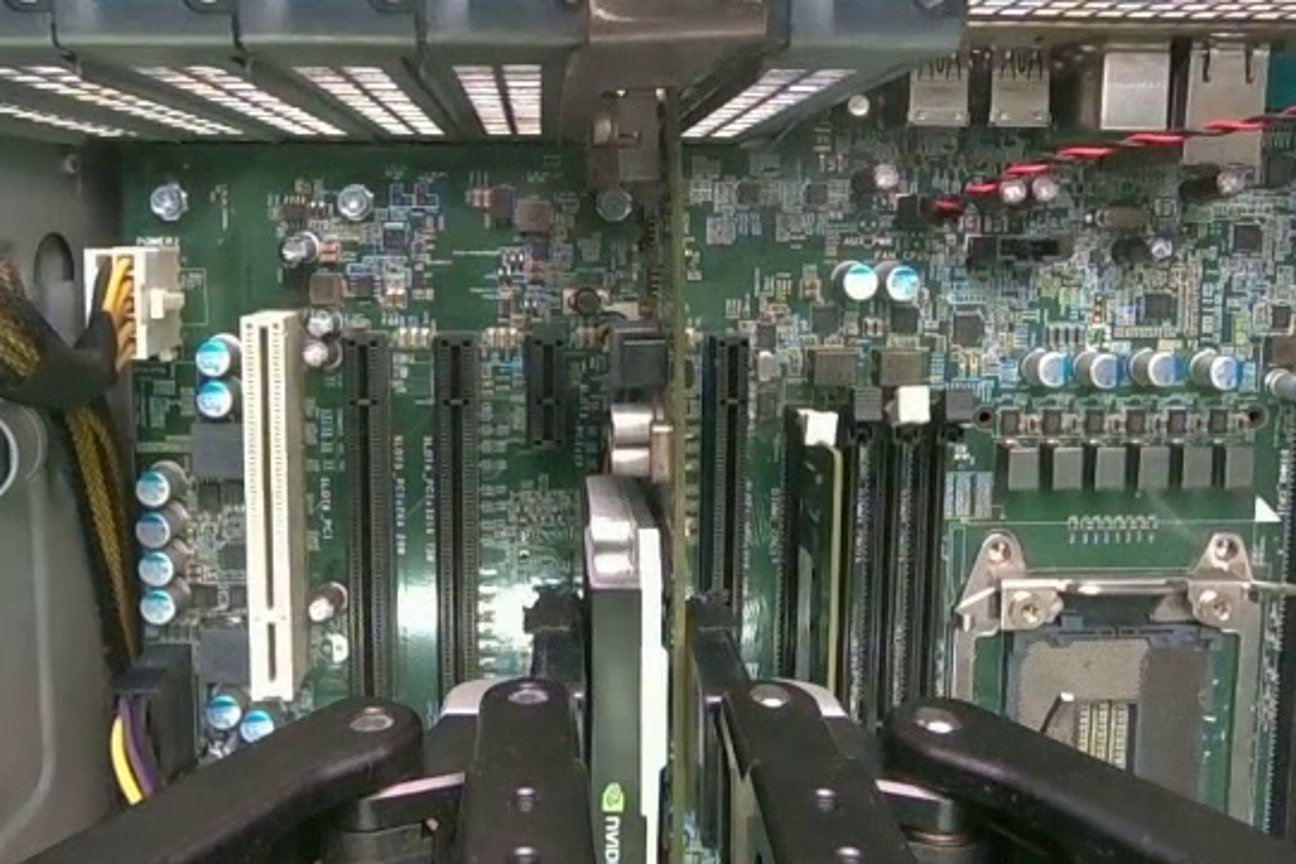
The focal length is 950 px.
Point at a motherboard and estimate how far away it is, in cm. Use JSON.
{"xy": [988, 453], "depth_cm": 22.3}
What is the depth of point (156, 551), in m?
0.212
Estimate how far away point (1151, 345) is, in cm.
22.2
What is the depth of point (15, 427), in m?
0.169
